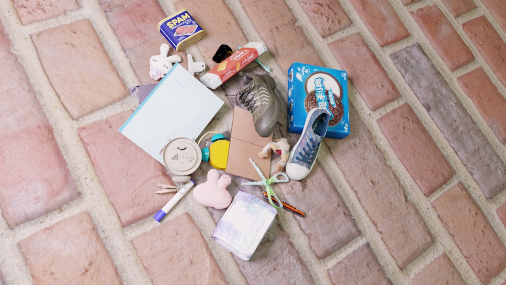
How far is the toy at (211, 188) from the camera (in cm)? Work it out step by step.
Opposite edges: (215, 168), (215, 208)
Real size parallel to the image plane ≈ 11.0 cm
Size in pixels = 208 - 168 = 40 px
Focal length ≈ 360 px
Distance from the camera = focal length · real size / size in pixels = 360 · 11.0 / 40 = 99.0 cm
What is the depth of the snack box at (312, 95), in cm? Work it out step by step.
Opposite edges: (325, 67), (325, 136)
Real size parallel to the image plane ≈ 22.9 cm
Size in pixels = 136 - 67 = 69 px
Distance from the camera = focal length · real size / size in pixels = 360 · 22.9 / 69 = 119.5 cm
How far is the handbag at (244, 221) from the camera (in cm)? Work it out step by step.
Opposite edges: (260, 198), (227, 250)
Real size parallel to the image plane ≈ 16.8 cm
Size in pixels = √((260 - 227)² + (250 - 198)²) = 62 px
Distance from the camera = focal length · real size / size in pixels = 360 · 16.8 / 62 = 97.5 cm
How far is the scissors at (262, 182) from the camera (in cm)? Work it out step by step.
Opposite edges: (241, 184), (281, 202)
Real size parallel to the image plane ≈ 12.9 cm
Size in pixels = √((281 - 241)² + (202 - 184)²) = 44 px
Distance from the camera = focal length · real size / size in pixels = 360 · 12.9 / 44 = 105.5 cm
